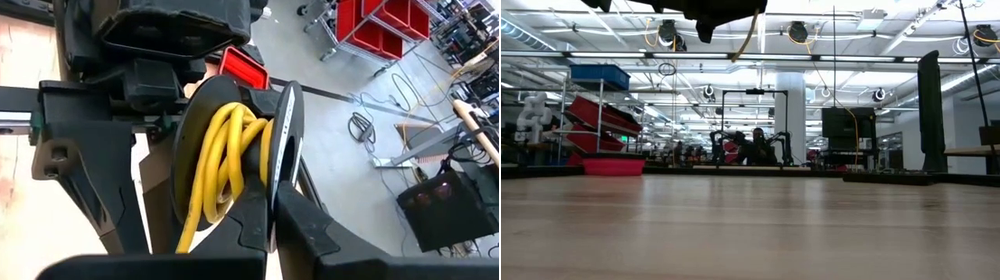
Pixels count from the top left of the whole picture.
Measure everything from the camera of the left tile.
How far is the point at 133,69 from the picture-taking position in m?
0.125

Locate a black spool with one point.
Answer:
[288,133]

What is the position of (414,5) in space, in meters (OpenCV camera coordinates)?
(1.615, -1.322, 2.915)

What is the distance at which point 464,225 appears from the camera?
2.051m

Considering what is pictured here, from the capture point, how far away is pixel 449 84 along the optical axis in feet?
16.749

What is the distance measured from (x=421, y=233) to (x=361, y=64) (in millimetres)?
2171

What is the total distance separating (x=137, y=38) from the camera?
0.113 metres

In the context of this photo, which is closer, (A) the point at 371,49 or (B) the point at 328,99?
(B) the point at 328,99

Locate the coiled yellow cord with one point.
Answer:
[223,159]

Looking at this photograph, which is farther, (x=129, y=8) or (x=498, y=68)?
(x=498, y=68)

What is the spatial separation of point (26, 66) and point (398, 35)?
343.9 centimetres

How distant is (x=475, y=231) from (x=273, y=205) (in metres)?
2.522

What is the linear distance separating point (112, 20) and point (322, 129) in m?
2.308

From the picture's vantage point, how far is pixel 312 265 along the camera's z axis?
0.062 m

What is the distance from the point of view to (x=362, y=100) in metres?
3.080

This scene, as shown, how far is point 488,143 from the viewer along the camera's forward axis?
185.5 centimetres

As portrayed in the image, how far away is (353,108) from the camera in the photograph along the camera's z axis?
2851 millimetres

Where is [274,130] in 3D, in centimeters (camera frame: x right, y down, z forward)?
(0.9, -0.3, 10.3)

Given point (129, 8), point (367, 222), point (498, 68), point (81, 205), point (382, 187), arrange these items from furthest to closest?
point (498, 68) > point (382, 187) > point (367, 222) > point (81, 205) > point (129, 8)
